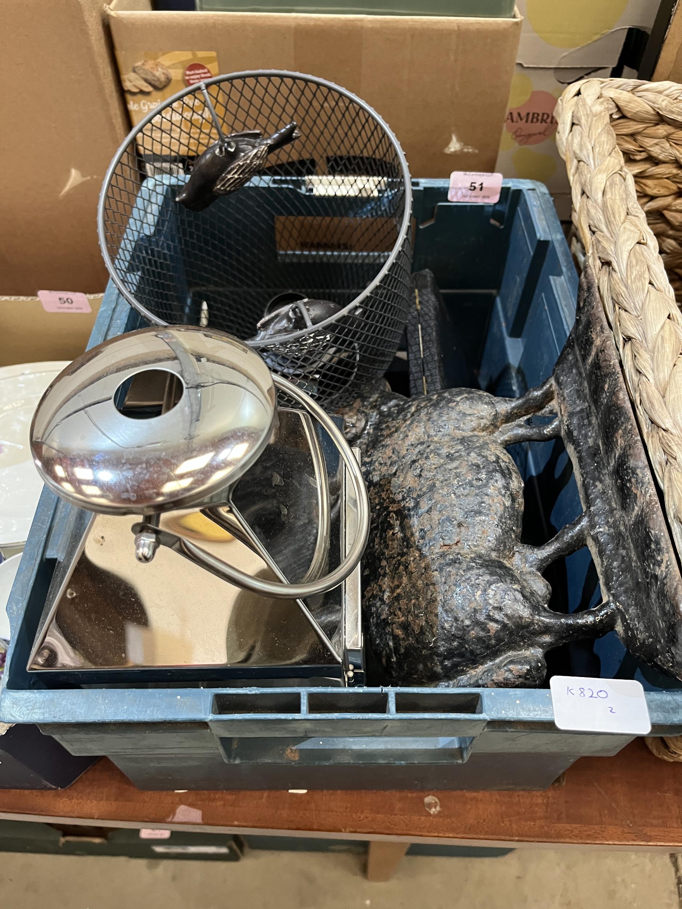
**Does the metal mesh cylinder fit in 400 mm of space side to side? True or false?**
true

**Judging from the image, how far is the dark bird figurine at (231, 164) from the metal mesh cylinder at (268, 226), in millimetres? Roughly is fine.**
145

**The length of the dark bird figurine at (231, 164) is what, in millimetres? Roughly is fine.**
74

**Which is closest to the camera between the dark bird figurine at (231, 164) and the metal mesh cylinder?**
dark bird figurine

